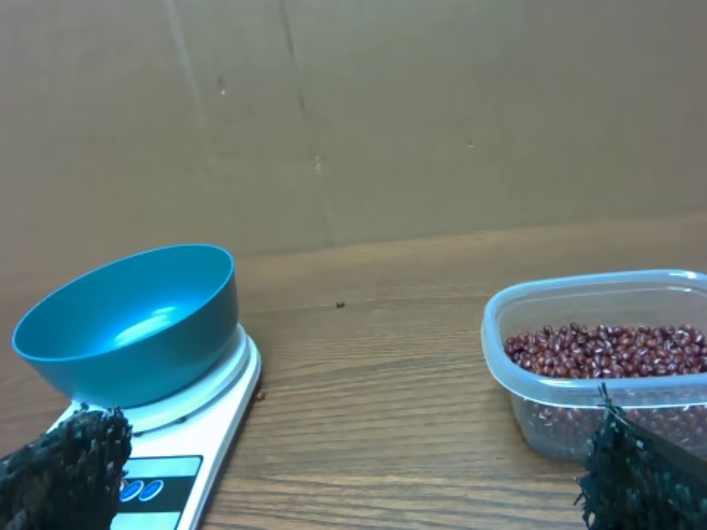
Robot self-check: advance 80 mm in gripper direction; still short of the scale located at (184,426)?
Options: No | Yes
Yes
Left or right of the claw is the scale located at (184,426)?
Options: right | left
left
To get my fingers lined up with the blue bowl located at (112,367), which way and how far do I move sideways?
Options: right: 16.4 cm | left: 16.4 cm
left: 16.4 cm
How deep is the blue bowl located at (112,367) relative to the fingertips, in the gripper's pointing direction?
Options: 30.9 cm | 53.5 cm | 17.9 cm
17.9 cm
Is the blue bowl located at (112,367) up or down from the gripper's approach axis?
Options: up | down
down
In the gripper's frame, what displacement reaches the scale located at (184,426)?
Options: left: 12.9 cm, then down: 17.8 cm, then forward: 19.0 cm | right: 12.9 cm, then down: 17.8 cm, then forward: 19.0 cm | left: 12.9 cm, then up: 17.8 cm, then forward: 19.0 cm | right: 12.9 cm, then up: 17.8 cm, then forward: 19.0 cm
left: 12.9 cm, then down: 17.8 cm, then forward: 19.0 cm
